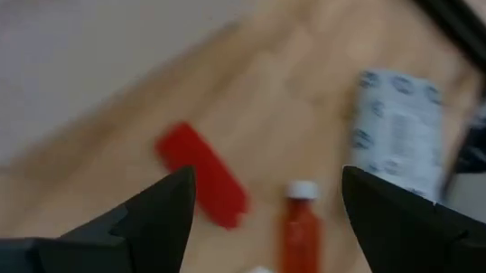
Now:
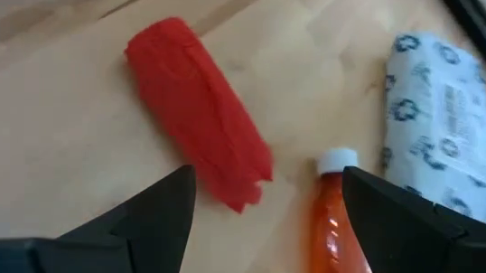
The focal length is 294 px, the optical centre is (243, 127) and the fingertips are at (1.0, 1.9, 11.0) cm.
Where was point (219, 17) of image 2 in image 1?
[210, 98]
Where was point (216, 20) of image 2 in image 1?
[208, 101]
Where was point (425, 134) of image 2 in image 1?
[372, 159]
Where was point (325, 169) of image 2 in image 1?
[292, 195]
